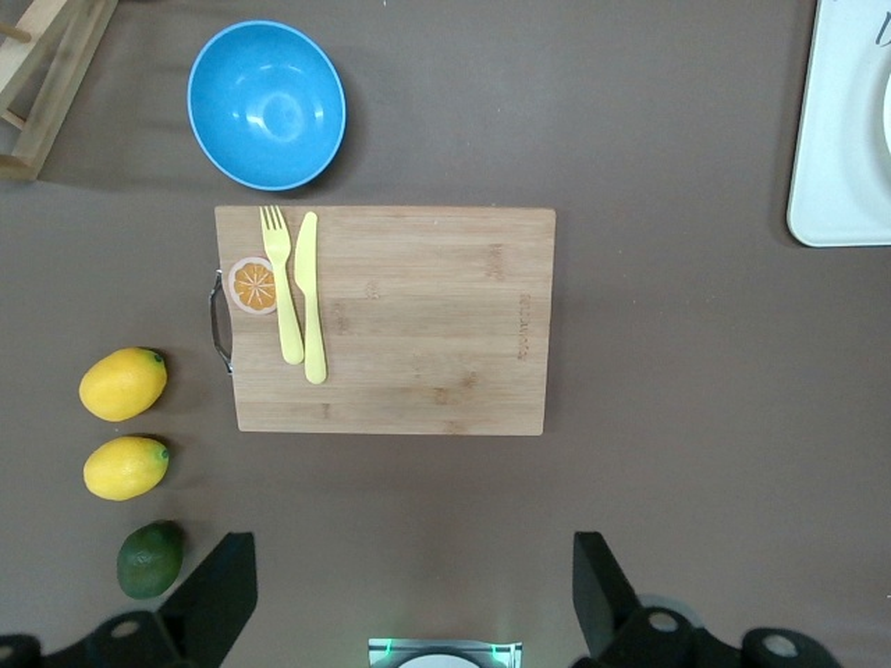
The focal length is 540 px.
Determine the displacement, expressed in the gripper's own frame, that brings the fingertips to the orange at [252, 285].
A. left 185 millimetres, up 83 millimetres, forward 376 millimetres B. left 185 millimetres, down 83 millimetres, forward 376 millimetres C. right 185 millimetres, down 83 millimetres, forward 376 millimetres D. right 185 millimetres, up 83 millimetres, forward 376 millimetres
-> A
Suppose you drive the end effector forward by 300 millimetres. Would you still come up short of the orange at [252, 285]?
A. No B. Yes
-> B
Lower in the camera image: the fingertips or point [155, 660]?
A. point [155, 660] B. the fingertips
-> A
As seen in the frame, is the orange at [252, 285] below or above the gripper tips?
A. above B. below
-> A
